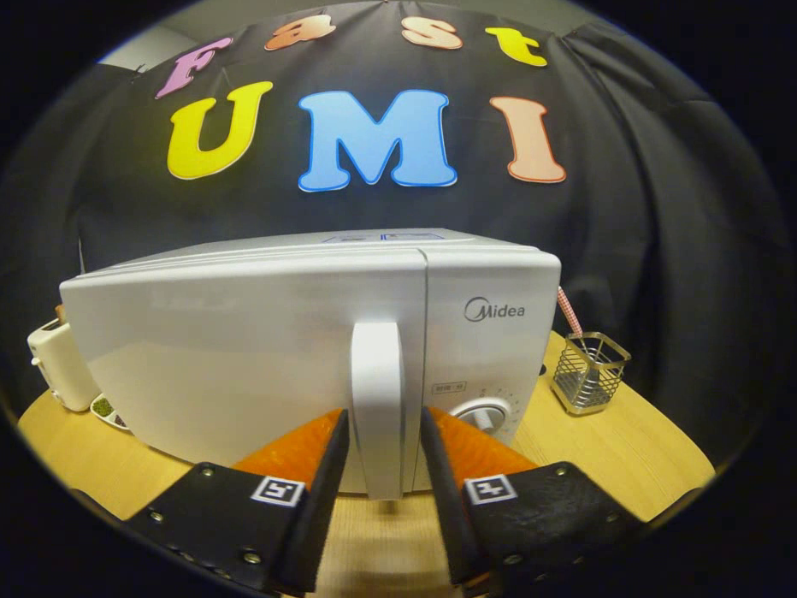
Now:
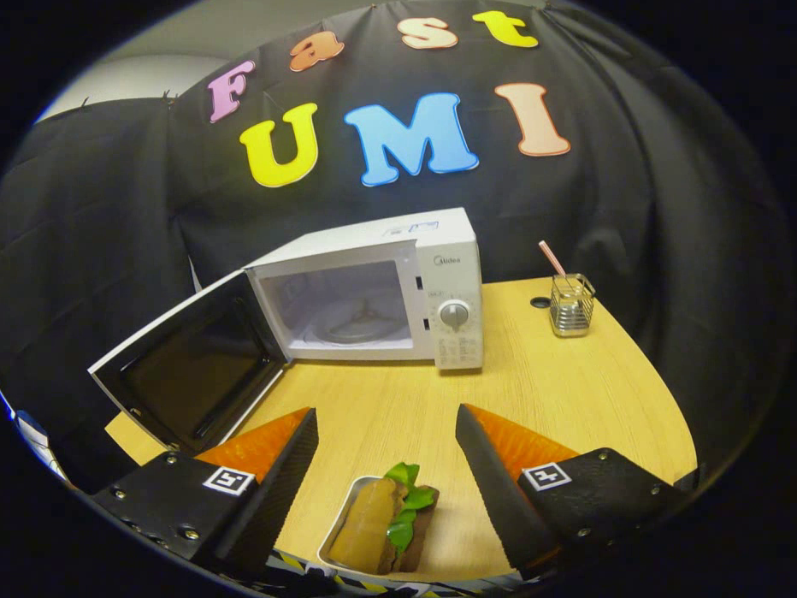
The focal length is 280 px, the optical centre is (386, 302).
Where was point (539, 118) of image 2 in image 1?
[535, 139]
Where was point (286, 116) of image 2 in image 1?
[232, 94]
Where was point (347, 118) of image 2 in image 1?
[303, 102]
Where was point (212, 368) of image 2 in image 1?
out of view
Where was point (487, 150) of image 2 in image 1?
[469, 166]
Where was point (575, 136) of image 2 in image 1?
[572, 165]
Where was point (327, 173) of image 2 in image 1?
[256, 168]
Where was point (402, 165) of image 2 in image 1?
[357, 169]
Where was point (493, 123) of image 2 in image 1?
[482, 136]
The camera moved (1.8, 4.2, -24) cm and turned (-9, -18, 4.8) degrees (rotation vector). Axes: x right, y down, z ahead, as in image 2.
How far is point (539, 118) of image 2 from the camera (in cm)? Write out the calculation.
In image 1: (535, 139)
Lens distortion: too large to triangulate
Estimated depth ≈ 53.6 cm
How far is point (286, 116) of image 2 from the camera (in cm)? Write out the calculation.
In image 1: (232, 94)
Lens distortion: too large to triangulate
Estimated depth ≈ 70.6 cm
